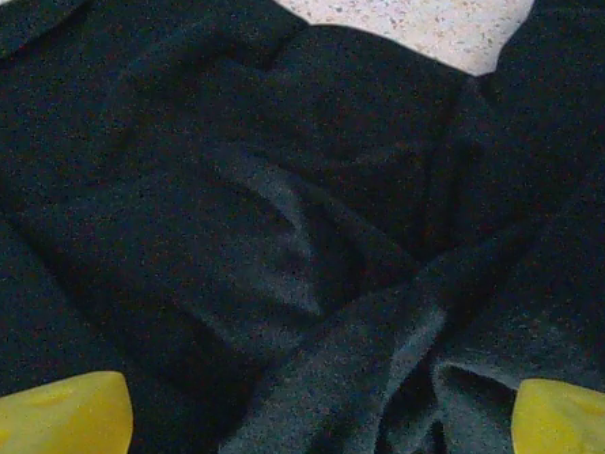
The image puts the surface at (484, 15) at a depth of 26.3 centimeters.
The distance from the camera to the surface at (360, 314) is 13.4 centimeters.
In the comparison between the surface at (6, 301) and the surface at (483, 411), the closer to the camera is the surface at (483, 411).
Of the two, the surface at (449, 174) and the surface at (147, 446), the one nearest the camera is the surface at (147, 446).
The surface at (284, 123) sits 20.1 centimeters from the camera.
The distance of the surface at (147, 446) from the surface at (6, 301) is about 6.6 centimeters.
A straight line from the surface at (483, 411) to the surface at (284, 123) would be 12.1 centimeters long.
The surface at (360, 314) and the surface at (484, 15) sit about 19.9 centimeters from each other.
